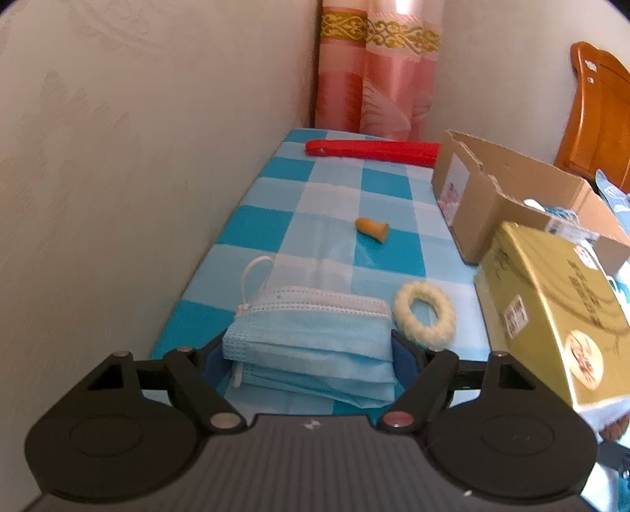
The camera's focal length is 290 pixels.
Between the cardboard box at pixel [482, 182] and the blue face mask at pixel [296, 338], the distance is 18 cm.
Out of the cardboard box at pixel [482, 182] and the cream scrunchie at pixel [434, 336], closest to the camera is the cream scrunchie.
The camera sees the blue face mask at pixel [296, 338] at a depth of 12 cm.
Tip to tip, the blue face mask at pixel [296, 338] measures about 7 cm.
